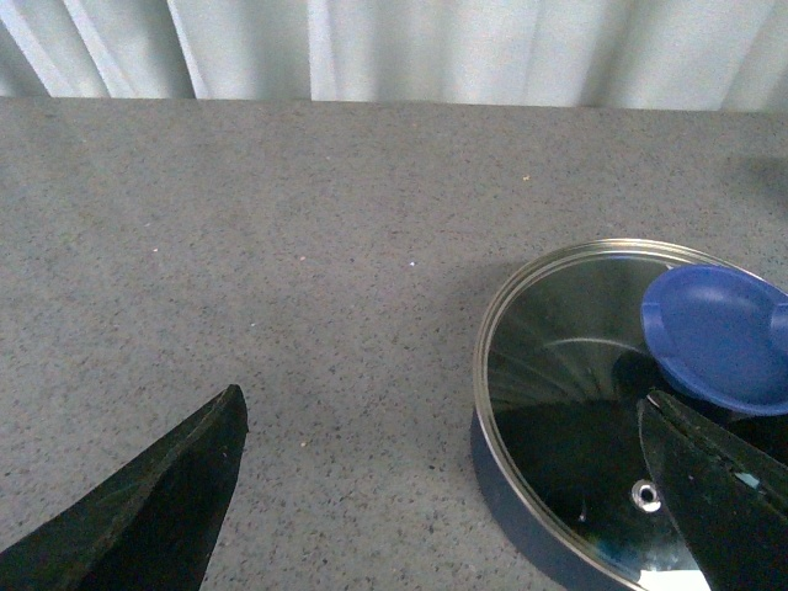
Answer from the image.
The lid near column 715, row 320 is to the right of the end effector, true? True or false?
true
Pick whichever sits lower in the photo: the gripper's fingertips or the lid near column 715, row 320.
In the photo, the gripper's fingertips appear lower than the lid near column 715, row 320.
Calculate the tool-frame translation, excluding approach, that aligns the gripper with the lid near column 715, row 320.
Move the gripper 4.4 inches right and 1.1 inches down.
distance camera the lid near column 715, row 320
About 7.2 inches from the camera.
